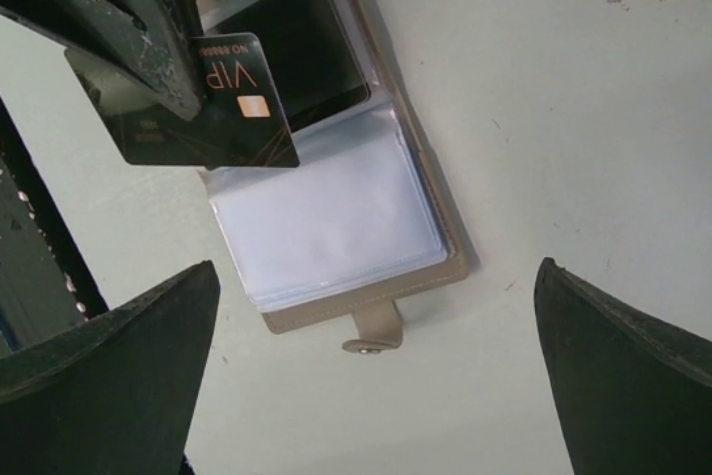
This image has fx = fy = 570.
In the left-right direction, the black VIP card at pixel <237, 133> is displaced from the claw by 5cm to the left.
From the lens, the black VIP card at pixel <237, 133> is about 20cm away.
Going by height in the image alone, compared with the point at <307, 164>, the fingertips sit lower.
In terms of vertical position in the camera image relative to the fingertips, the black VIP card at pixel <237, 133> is further up.
